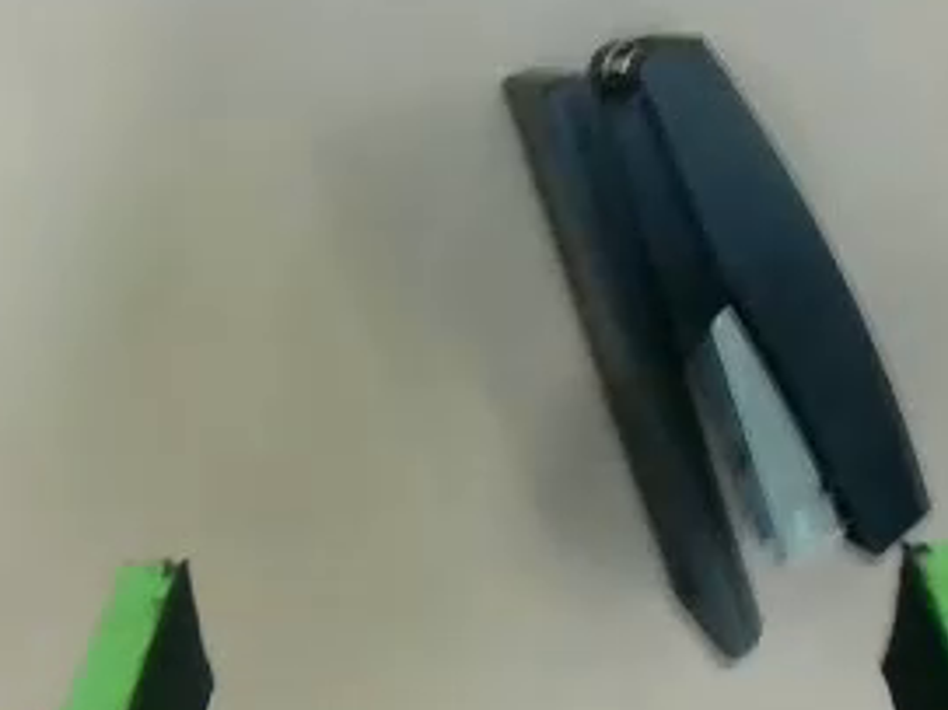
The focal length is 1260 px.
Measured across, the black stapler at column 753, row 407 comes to 5.0 centimeters.
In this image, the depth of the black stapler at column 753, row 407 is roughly 23.7 centimeters.
